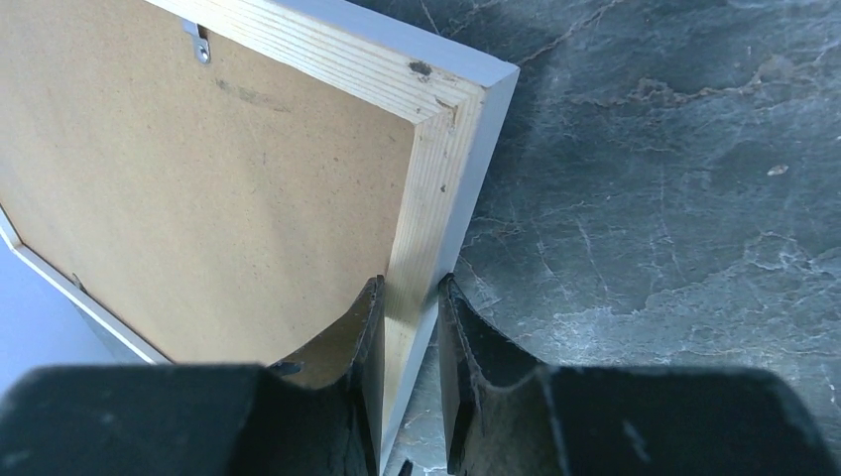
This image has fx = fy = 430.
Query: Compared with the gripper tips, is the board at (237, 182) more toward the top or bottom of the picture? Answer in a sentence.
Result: The board at (237, 182) is nearer the top of the picture than the gripper tips.
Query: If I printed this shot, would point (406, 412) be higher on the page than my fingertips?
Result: No.
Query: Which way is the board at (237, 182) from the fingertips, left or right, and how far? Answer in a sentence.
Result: I'd say 77mm left.
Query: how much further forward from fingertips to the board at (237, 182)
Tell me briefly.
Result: Something like 55mm.
